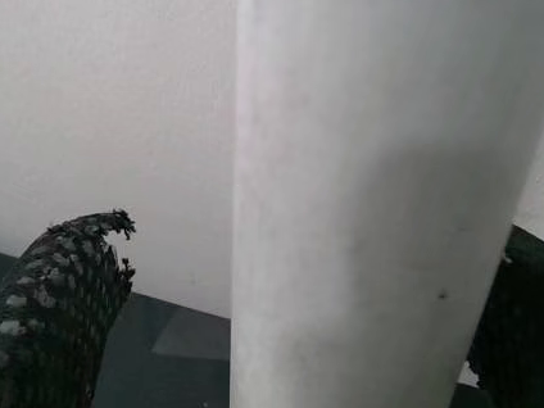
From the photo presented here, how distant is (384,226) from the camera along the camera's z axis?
0.184 feet

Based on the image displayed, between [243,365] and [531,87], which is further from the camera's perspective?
[243,365]

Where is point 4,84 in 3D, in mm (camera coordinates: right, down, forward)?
(-157, -70, 292)

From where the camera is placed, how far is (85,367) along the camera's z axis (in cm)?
7.3

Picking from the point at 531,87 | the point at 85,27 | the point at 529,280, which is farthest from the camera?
the point at 85,27

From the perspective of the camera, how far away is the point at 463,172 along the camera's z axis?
0.178 ft

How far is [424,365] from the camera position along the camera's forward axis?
0.219 ft

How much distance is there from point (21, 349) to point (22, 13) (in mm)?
259

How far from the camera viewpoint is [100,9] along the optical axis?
0.256 metres

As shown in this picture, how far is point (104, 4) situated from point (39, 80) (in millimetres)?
65

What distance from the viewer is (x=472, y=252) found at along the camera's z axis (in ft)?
0.197

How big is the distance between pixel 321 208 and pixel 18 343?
0.040 m

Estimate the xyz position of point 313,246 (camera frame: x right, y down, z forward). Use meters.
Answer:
(0.005, 0.005, 0.059)

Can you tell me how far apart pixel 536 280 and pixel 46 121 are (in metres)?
0.289

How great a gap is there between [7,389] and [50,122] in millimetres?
273

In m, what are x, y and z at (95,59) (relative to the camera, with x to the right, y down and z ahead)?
(-0.095, -0.078, 0.272)

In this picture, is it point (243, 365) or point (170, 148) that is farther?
point (170, 148)

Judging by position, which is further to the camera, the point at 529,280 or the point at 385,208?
the point at 529,280

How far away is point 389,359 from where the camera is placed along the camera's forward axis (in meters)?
0.065

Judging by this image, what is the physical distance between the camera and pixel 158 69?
0.878 feet

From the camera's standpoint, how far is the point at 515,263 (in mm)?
79

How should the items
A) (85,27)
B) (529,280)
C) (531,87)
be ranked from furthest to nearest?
(85,27), (529,280), (531,87)
